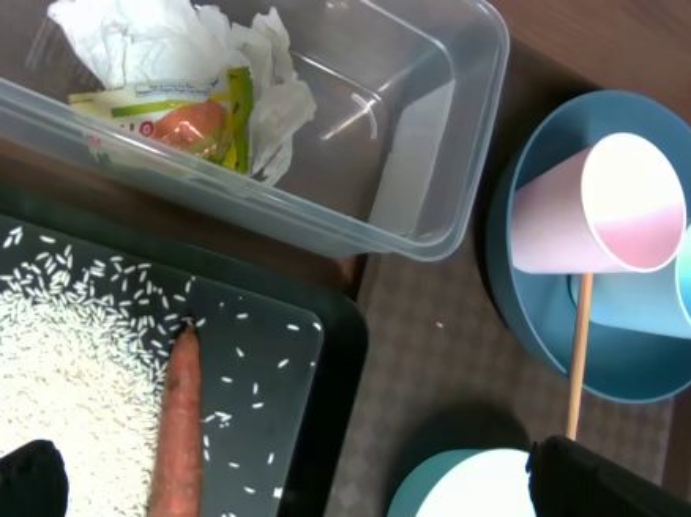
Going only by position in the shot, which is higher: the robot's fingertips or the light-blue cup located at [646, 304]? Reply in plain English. In the shot, the light-blue cup located at [646, 304] appears higher than the robot's fingertips.
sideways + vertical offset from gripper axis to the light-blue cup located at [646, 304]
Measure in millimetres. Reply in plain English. The in-plane displacement from the gripper axis to the light-blue cup located at [646, 304] amounts to 214 mm to the right and 75 mm down.
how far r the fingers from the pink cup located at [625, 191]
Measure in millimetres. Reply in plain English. Right now, the pink cup located at [625, 191] is 293 mm from the gripper tips.
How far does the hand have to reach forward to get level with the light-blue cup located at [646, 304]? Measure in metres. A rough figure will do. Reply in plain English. The approach-axis offset between the TCP and the light-blue cup located at [646, 304] is 0.20 m.
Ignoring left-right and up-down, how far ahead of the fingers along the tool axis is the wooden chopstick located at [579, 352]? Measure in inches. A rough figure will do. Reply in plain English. Along the tool axis, the wooden chopstick located at [579, 352] sits beyond the tool tip by 7 in.
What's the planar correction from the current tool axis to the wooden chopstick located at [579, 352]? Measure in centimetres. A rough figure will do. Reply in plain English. To center the wooden chopstick located at [579, 352] on the tool axis, the gripper moves 16 cm to the right and 9 cm down.
